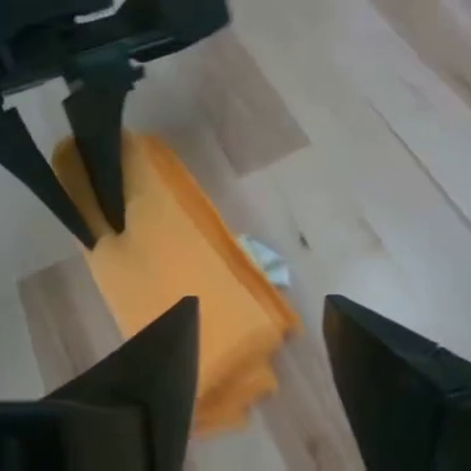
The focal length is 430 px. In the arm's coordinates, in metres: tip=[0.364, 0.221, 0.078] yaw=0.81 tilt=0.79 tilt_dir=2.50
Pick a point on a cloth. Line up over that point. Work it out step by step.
Cloth: at (174, 257)
Going straight down, the gripper lands at: (266, 361)
Gap right in the picture ≈ -0.045 m
Gap up in the picture ≈ 0.051 m
Picture right, in the arm's axes = (cos(yaw), sin(yaw)) = (cos(0.81), sin(0.81)) = (0.689, 0.724)
Picture up, in the arm's axes = (-sin(yaw), cos(yaw)) = (-0.724, 0.689)
Move = gap right × picture right + gap up × picture up = -0.045 × (0.689, 0.724) + 0.051 × (-0.724, 0.689) = (-0.068, 0.003) m
New position = tip + move = (0.364, 0.221) + (-0.068, 0.003) = (0.296, 0.224) m
Length of the move = √((-0.068)² + 0.003²) = 0.068 m
Lined up already (within 0.02 m)? 0.068 ≥ 0.02, so no
